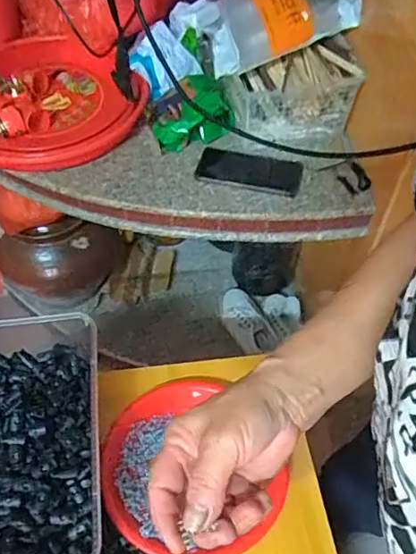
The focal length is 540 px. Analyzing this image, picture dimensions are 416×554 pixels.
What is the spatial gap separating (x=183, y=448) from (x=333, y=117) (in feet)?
2.511

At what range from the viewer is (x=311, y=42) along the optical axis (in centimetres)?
98.3

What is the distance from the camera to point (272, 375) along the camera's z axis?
1.179ft

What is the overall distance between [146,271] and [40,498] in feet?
3.265

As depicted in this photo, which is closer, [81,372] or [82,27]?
[81,372]

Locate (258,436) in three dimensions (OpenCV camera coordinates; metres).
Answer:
(0.031, 0.099, 0.330)

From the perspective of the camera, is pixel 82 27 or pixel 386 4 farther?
pixel 82 27

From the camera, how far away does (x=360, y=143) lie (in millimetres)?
1015

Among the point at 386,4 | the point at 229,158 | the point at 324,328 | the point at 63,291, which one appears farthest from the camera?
the point at 63,291

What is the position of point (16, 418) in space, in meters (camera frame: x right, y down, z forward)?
(-0.221, 0.164, 0.604)

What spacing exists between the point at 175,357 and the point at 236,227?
0.570 meters

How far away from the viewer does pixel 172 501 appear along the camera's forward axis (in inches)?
12.83

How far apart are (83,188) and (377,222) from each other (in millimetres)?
485

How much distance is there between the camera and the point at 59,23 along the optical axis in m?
1.159

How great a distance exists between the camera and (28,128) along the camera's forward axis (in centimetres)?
94.4

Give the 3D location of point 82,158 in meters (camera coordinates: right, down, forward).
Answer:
(-0.214, -0.199, 0.933)

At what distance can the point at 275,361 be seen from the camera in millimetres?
365

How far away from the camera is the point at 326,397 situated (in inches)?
14.49

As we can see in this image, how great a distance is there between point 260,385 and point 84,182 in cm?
65.8

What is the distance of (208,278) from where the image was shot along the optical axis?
1556 mm

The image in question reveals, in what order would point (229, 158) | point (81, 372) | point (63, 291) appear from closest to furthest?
point (81, 372) → point (229, 158) → point (63, 291)

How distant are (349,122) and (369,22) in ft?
0.497

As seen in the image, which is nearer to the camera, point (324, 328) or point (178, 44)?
point (324, 328)
